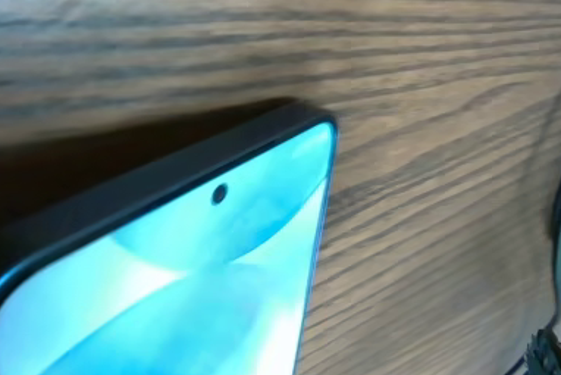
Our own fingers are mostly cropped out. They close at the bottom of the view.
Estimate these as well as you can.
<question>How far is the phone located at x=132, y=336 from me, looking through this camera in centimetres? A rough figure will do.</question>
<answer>Approximately 8 centimetres.</answer>
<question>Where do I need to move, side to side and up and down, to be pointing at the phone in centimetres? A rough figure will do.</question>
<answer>Left 3 centimetres / up 1 centimetre.</answer>
